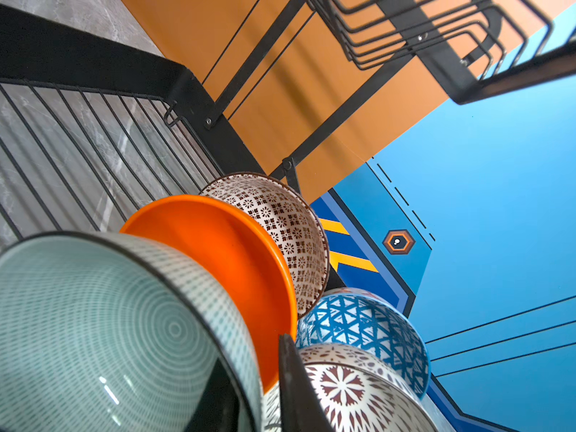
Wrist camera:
**Question:** When you look at this photo, can you tell me which of the two, the surface at <360, 399> or the surface at <297, 404>, is positioned farther away from the camera that took it?
[A] the surface at <297, 404>
[B] the surface at <360, 399>
**Answer:** [B]

**Question:** Tell me if the surface at <282, 304> is nearer to the camera than 0.05 m.
[A] No
[B] Yes
**Answer:** [A]

**Question:** does the surface at <119, 163> sit closer to the lens than the surface at <533, 406> does
[A] No
[B] Yes
**Answer:** [B]

**Question:** Could you figure out which of the surface at <39, 414> and the surface at <492, 379> is farther away?
[A] the surface at <492, 379>
[B] the surface at <39, 414>
**Answer:** [A]

**Question:** Roughly how far is the surface at <119, 163> from the surface at <282, 304> in the actual scene?
[A] 0.45 m
[B] 0.30 m
[C] 0.20 m
[D] 0.13 m
**Answer:** [C]

